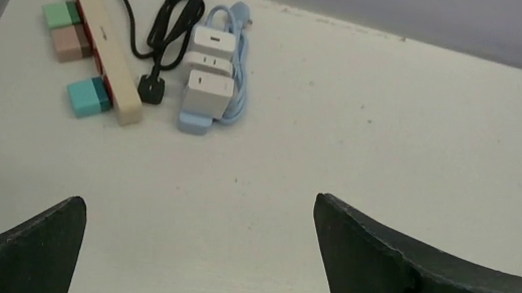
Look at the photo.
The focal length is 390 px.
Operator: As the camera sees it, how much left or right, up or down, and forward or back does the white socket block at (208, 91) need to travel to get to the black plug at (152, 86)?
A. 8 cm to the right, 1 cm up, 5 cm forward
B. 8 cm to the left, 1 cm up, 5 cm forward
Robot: B
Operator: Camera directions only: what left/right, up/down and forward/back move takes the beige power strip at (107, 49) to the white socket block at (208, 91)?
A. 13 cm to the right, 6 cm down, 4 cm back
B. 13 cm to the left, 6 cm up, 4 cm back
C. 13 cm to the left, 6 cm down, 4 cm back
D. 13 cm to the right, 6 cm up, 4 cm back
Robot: A
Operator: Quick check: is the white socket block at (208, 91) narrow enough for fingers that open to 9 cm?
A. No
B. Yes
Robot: B
